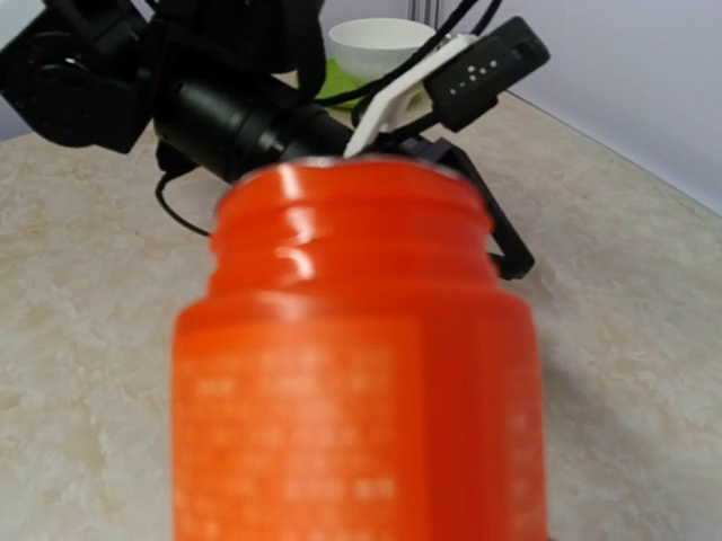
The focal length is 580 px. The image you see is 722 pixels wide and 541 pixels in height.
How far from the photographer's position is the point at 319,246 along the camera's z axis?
65 millimetres

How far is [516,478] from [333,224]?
0.036 m

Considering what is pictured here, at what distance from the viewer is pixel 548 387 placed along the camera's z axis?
32.1cm

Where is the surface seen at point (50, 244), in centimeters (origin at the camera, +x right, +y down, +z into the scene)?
(-24.2, -2.1, 42.3)

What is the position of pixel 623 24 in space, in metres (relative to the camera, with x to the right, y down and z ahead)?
(0.272, -0.250, 0.526)

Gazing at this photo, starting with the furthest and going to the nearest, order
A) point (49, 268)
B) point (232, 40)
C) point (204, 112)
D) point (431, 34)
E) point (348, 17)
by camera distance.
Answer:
1. point (348, 17)
2. point (431, 34)
3. point (49, 268)
4. point (204, 112)
5. point (232, 40)

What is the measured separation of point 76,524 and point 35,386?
0.102 metres

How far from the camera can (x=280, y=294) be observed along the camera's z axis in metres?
0.062

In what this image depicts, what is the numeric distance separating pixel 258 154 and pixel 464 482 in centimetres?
22.6

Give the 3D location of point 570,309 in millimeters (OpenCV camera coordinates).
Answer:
(144, 26, 372)

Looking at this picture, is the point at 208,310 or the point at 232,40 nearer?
the point at 208,310

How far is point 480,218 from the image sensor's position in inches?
2.95

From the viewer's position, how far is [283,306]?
0.200ft

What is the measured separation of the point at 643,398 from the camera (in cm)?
31.4

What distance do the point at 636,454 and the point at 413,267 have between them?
281 mm

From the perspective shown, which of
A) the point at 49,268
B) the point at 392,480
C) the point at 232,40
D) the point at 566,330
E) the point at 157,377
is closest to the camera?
the point at 392,480

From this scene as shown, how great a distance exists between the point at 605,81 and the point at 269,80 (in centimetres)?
44.5

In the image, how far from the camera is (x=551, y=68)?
63.4 cm

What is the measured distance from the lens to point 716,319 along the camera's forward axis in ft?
1.192

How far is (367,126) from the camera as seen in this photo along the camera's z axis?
0.245m

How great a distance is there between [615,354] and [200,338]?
1.088ft

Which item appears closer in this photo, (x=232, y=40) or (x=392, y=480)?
(x=392, y=480)

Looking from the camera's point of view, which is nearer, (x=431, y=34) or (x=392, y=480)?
(x=392, y=480)
